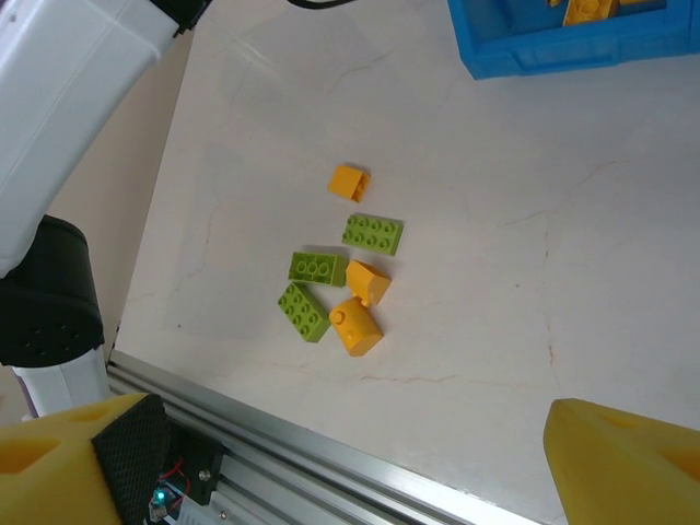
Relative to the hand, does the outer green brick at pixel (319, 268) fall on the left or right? Left.
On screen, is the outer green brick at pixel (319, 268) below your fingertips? No.
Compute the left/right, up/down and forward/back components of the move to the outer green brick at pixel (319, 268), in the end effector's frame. Left: 1.3 inches; down: 5.3 inches; forward: 12.9 inches.
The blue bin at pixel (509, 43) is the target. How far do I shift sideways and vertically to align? Right: 4.8 inches; up: 3.0 inches.
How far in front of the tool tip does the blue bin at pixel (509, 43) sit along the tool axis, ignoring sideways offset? 12.0 inches.
